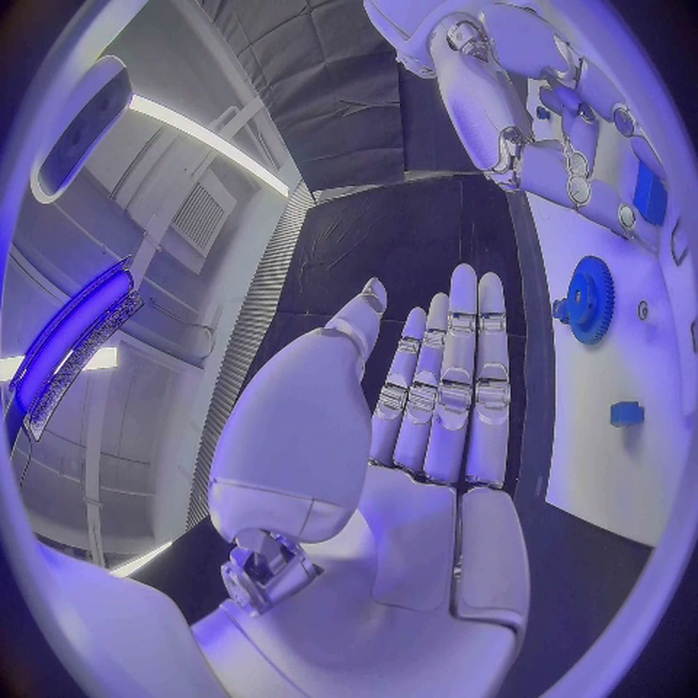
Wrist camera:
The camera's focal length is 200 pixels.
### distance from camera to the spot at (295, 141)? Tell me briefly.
Roughly 94 cm.

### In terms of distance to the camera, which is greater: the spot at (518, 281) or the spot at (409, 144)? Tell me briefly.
Looks like the spot at (409, 144).

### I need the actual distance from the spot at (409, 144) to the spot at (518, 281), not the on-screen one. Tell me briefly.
I get 86 cm.

